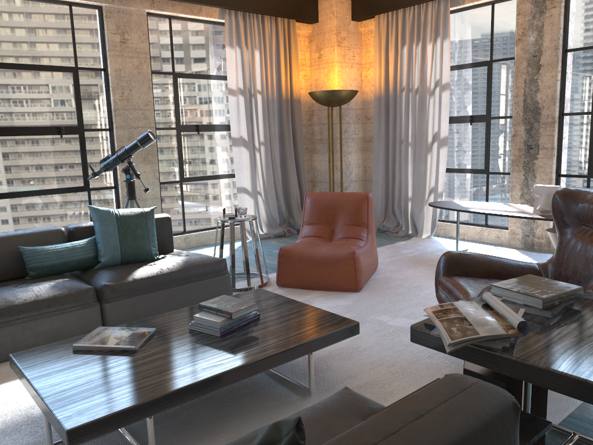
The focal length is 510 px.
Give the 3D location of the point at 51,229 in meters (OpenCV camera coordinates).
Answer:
(-1.82, 0.05, 3.81)

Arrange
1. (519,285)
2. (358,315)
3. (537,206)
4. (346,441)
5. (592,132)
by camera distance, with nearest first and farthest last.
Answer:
(346,441), (519,285), (358,315), (537,206), (592,132)

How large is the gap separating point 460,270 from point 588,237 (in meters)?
0.72

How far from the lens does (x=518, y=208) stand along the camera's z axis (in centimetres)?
499

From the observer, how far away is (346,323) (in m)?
2.72

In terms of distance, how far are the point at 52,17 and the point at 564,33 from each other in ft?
16.7

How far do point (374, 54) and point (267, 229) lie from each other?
8.85 ft

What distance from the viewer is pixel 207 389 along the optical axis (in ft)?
7.07

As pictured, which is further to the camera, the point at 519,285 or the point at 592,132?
the point at 592,132

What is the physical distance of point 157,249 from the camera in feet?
14.0

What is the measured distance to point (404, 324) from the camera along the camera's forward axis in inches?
138

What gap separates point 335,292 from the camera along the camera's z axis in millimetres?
4293

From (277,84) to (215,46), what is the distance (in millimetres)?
936

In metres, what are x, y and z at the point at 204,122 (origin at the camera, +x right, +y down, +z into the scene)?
(-1.12, -1.22, 6.29)

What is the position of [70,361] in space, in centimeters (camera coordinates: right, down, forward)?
(-104, 64, 236)

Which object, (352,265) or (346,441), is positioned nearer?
(346,441)

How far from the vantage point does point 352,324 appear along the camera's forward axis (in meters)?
2.71

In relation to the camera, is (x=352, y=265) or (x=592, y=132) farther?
(x=592, y=132)

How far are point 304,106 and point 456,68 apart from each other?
2.10 meters

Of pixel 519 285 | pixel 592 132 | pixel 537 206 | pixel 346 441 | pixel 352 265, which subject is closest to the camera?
pixel 346 441

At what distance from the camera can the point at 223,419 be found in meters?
2.40

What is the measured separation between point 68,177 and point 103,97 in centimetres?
93

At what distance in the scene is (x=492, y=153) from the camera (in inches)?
232
